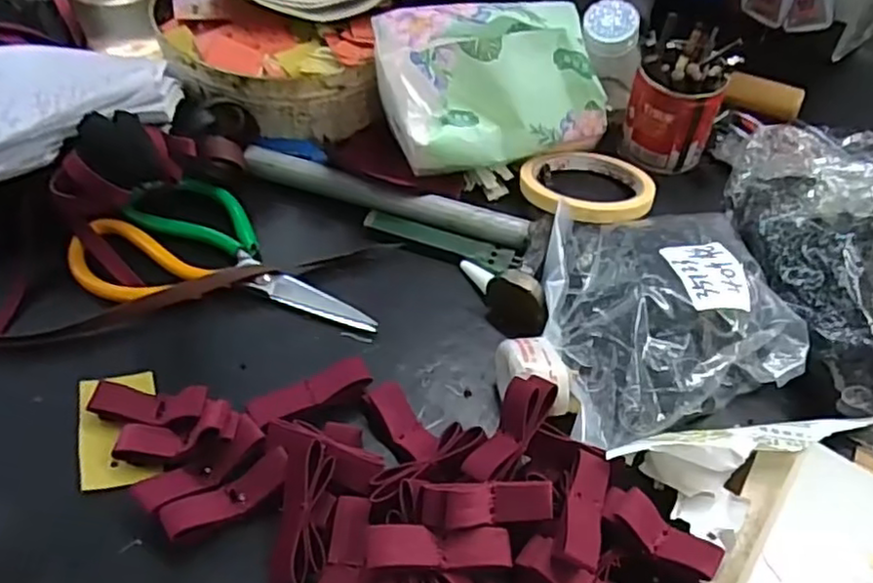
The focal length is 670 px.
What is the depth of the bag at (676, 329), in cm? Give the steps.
Endpoints: (544, 330), (807, 329)
Real span ≈ 15.7 cm
Span in the image = √((807 - 544)² + (330 - 329)²) = 263 px
Depth = focal length × real span / span in the image = 670 × 15.7 / 263 = 40.0 cm
